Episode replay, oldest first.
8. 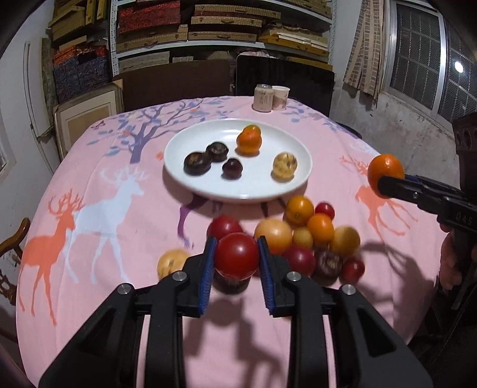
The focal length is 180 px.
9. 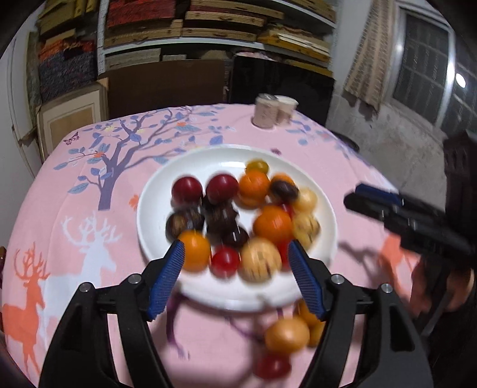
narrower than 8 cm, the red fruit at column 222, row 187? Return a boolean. true
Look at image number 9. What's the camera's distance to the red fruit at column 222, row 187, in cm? 19.8
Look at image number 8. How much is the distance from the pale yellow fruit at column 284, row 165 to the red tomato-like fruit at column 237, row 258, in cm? 20.3
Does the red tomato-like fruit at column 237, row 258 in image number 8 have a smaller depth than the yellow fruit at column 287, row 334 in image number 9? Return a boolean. true
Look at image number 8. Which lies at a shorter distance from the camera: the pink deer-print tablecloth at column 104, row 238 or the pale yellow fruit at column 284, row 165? pink deer-print tablecloth
